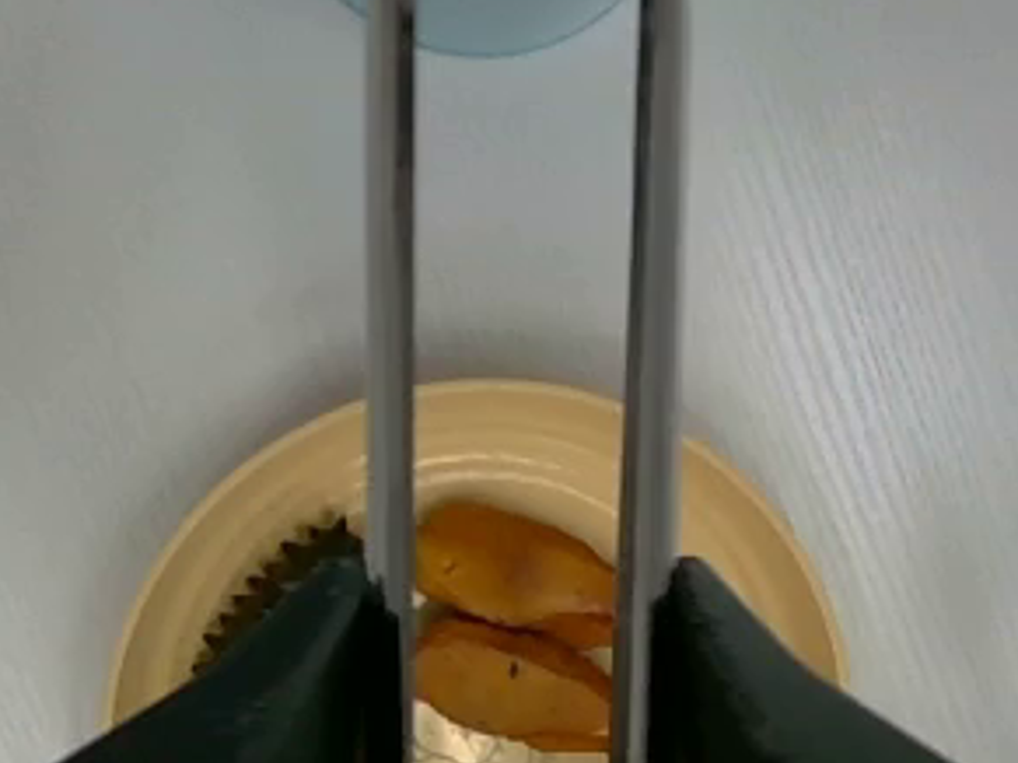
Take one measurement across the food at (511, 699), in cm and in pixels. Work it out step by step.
Actual span ≈ 2.9 cm
Opposite edges: (500, 737), (530, 637)
Apparent span = √((530 − 500)² + (737 − 637)²) = 104 px
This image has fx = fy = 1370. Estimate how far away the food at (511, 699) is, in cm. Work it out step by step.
Distance from the camera = focal length × actual span / apparent span = 1370 × 2.9 / 104 = 38.2 cm
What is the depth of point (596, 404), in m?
0.354
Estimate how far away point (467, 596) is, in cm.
36.3
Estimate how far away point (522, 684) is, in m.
0.363
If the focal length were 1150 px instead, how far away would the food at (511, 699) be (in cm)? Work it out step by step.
Distance from the camera = focal length × actual span / apparent span = 1150 × 2.9 / 104 = 32.1 cm
